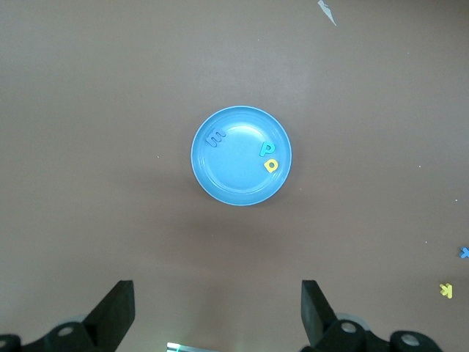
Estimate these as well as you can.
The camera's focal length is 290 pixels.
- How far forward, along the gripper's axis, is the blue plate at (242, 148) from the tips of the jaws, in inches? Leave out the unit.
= 16.5
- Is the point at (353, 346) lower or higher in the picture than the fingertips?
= lower
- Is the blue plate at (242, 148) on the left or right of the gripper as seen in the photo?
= right
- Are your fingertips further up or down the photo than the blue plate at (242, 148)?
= down
